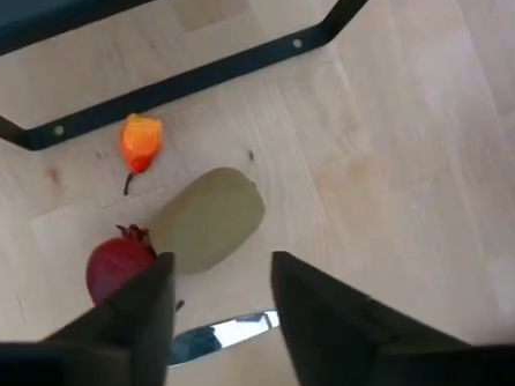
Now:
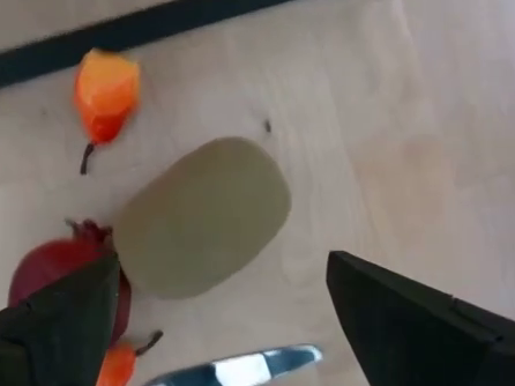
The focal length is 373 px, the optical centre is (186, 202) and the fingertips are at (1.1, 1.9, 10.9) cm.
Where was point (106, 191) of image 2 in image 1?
[142, 204]
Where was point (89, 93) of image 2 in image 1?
[130, 141]
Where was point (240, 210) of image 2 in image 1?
[232, 215]
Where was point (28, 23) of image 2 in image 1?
[85, 94]
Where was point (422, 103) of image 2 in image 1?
[361, 134]
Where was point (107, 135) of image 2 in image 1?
[142, 168]
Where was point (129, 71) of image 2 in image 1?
[156, 125]
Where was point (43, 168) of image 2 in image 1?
[99, 191]
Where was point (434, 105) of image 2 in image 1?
[370, 136]
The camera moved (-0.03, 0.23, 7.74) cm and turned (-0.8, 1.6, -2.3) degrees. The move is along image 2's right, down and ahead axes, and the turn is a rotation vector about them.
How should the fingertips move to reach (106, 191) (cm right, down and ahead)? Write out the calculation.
Same point in image 1: (142, 204)
Lens distortion: small
Corrected for the turn = (142, 204) rotated by (0.8, -1.6, 2.3) degrees = (131, 197)
Shift in x = 131 − 106 = 25 px
Pixels from centre = 131 − 186 = -55 px
Depth = (focal length × move right − pixels from centre × move ahead) / shift = (373 × (-0.03) − (-55) × 7.74) / 25 = (-11.19 − (-425.7)) / 25 = 414.51 / 25 = 16.6 cm
Right of the camera = (x − centre x) × depth / focal length = (106 − 186) × 16.6 / 373 = -3.6 cm
Down from the camera = (y − centre y) × depth / focal length = (191 − 202) × 16.6 / 373 = -0.5 cm
Offset = (right, down, depth) − fingertips = (-3.6, -0.5, 16.6) − (1.1, 1.9, 10.9) = (-4.7, -2.4, 5.7) cm
Between the fingers? no
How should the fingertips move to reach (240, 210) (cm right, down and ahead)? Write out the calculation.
Same point in image 1: (232, 215)
Lens distortion: small
Corrected for the turn = (232, 215) rotated by (0.8, -1.6, 2.3) degrees = (221, 211)
Shift in x = 221 − 240 = -19 px
Pixels from centre = 221 − 186 = 35 px
Depth = (focal length × move right − pixels from centre × move ahead) / shift = (373 × (-0.03) − 35 × 7.74) / (-19) = (-11.19 − 270.9) / (-19) = -282.09 / (-19) = 14.8 cm
Right of the camera = (x − centre x) × depth / focal length = (240 − 186) × 14.8 / 373 = 2.1 cm
Down from the camera = (y − centre y) × depth / focal length = (210 − 202) × 14.8 / 373 = 0.3 cm
Offset = (right, down, depth) − fingertips = (2.1, 0.3, 14.8) − (1.1, 1.9, 10.9) = (1.0, -1.6, 3.9) cm
Between the fingers? no
